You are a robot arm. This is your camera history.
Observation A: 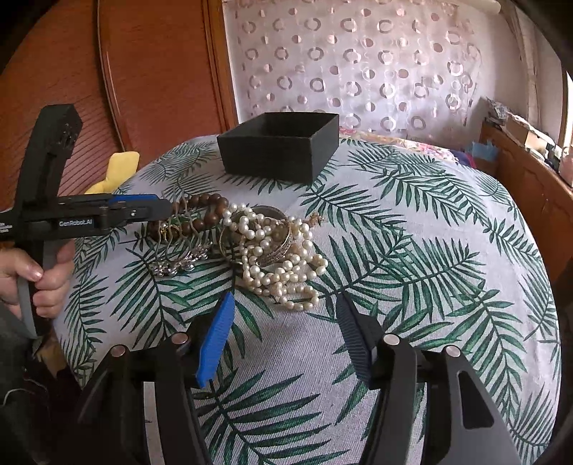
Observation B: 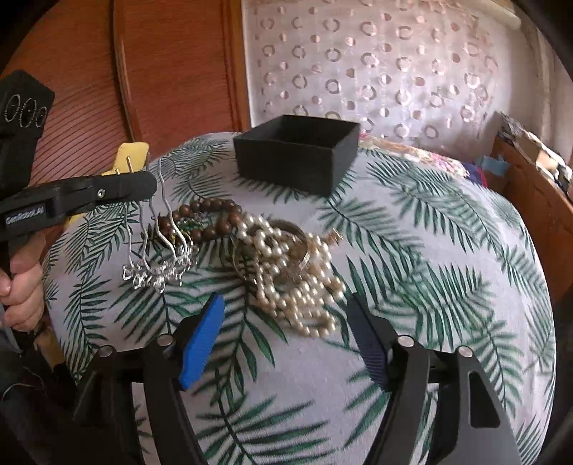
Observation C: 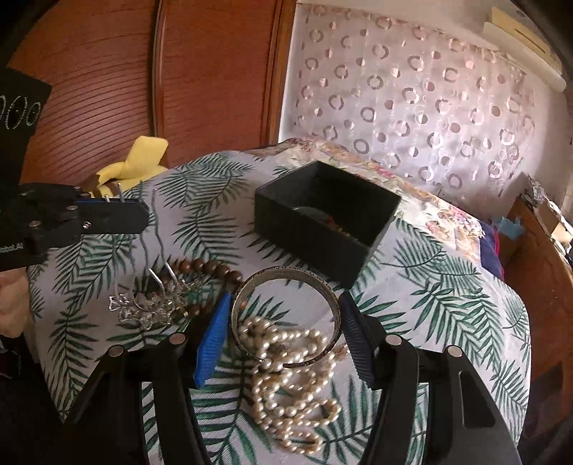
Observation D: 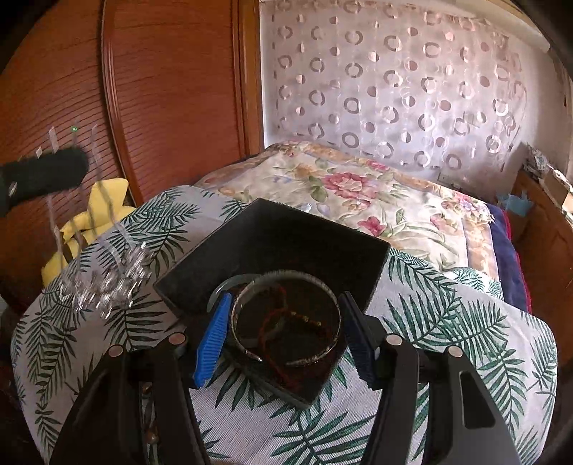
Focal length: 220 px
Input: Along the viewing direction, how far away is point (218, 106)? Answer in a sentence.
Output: From where the picture was taken, point (218, 106) is about 94.2 centimeters away.
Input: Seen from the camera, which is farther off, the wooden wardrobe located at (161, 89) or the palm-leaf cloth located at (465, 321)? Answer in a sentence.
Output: Of the wooden wardrobe located at (161, 89) and the palm-leaf cloth located at (465, 321), the one farther from the camera is the wooden wardrobe.
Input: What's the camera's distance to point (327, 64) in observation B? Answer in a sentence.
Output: The camera depth at point (327, 64) in observation B is 147.6 centimeters.
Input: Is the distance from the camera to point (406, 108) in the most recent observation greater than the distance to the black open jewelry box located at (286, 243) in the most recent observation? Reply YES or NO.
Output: YES.
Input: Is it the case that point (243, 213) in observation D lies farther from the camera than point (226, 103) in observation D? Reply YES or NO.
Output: NO.
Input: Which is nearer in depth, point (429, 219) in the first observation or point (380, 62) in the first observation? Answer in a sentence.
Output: In the depth comparison of point (429, 219) in the first observation and point (380, 62) in the first observation, the closer one is point (429, 219) in the first observation.
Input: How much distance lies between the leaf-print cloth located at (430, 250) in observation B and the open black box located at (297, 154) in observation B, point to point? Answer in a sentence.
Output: Measured point to point, the leaf-print cloth located at (430, 250) in observation B and the open black box located at (297, 154) in observation B are 16.2 centimeters apart.
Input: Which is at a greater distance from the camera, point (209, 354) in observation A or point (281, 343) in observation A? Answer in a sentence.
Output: As for point (209, 354) in observation A and point (281, 343) in observation A, the farther away is point (281, 343) in observation A.
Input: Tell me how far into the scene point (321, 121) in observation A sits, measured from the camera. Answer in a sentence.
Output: The z-distance from the camera to point (321, 121) in observation A is 28.9 centimeters.
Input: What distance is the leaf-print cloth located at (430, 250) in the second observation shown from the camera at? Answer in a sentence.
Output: By my estimate, the leaf-print cloth located at (430, 250) in the second observation shown is 17.1 centimeters from the camera.
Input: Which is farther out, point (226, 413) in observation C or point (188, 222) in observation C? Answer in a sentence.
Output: Between point (226, 413) in observation C and point (188, 222) in observation C, the one lying at greater depth is point (188, 222) in observation C.
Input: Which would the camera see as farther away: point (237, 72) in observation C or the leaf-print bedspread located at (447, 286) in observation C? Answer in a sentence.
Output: Between point (237, 72) in observation C and the leaf-print bedspread located at (447, 286) in observation C, the object deeper in the scene is point (237, 72) in observation C.
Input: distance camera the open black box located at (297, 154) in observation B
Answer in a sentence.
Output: The open black box located at (297, 154) in observation B is at a depth of 21.6 centimeters.
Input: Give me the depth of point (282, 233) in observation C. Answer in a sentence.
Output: From where the picture was taken, point (282, 233) in observation C is about 22.2 centimeters away.
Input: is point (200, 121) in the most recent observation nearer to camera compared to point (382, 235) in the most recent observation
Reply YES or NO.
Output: NO.
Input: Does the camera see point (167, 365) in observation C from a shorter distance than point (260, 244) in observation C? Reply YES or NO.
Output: YES.
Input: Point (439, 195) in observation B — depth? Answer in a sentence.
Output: The distance from the camera to point (439, 195) in observation B comes out to 23.4 centimeters.
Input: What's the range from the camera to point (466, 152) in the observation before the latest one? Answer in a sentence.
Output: The camera is separated from point (466, 152) in the observation before the latest one by 127.6 centimeters.
